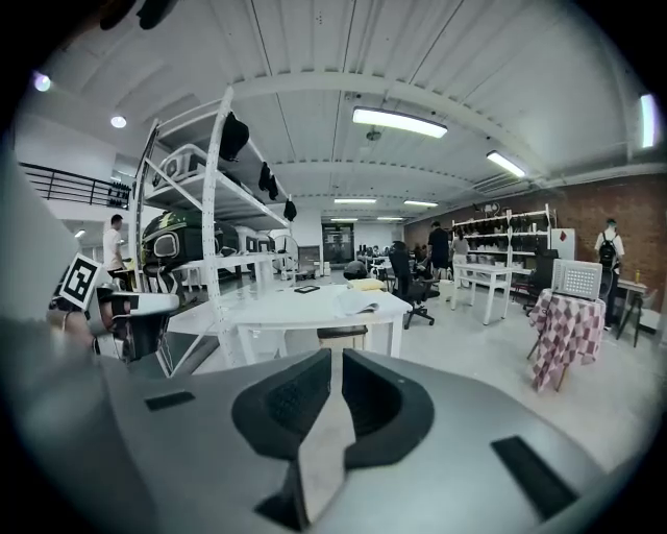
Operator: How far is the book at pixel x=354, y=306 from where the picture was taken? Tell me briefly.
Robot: The book at pixel x=354, y=306 sits 27.4 inches from the camera.
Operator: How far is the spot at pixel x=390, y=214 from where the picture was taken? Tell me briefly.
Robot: The spot at pixel x=390, y=214 sits 186.5 inches from the camera.
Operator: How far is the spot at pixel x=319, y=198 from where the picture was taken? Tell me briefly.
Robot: The spot at pixel x=319, y=198 sits 185.1 inches from the camera.
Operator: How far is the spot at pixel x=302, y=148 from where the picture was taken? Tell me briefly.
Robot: The spot at pixel x=302, y=148 sits 91.9 inches from the camera.
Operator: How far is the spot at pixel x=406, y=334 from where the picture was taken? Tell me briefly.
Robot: The spot at pixel x=406, y=334 sits 68.6 inches from the camera.
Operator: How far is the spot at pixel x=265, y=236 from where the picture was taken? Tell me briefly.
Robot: The spot at pixel x=265, y=236 sits 64.4 inches from the camera.
